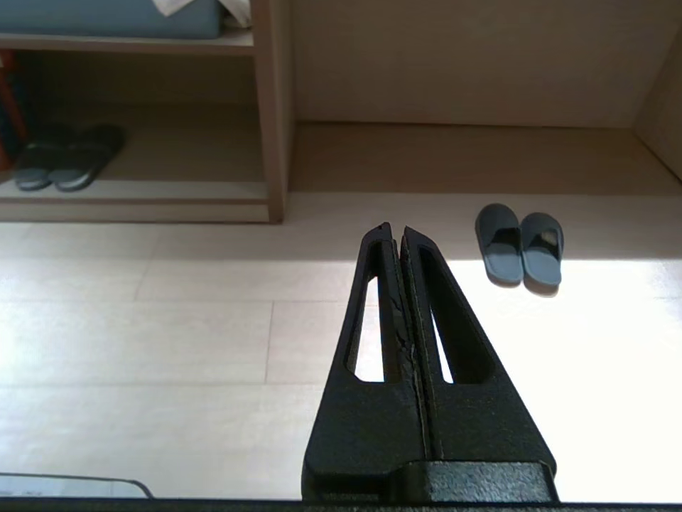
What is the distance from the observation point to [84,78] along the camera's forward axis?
139.6 centimetres

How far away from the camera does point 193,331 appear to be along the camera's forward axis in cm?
91.3

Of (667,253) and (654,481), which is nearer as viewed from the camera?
(654,481)

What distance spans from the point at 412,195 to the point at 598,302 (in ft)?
1.75

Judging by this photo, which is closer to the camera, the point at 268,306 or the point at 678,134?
the point at 268,306

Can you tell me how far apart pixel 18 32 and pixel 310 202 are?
67.8 cm

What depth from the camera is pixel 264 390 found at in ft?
2.71

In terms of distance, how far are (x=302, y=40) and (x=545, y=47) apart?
737 mm

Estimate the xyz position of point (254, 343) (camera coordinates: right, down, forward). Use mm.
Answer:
(-166, 169, 895)

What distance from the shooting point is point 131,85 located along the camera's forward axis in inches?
55.74

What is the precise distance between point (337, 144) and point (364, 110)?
0.550 feet

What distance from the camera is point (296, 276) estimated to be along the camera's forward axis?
3.367 ft

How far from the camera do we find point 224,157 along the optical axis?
1.23 m

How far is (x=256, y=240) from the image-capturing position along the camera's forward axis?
3.629 feet

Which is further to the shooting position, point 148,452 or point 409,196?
point 409,196

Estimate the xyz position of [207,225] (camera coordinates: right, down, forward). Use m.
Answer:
(-0.326, -0.074, 1.141)

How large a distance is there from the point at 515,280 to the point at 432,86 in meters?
0.75

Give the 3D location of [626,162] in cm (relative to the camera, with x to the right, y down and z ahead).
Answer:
(89.8, -29.5, 139.8)

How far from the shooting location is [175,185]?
113.7cm

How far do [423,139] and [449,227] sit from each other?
432mm

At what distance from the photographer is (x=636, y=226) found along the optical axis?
1.17 m
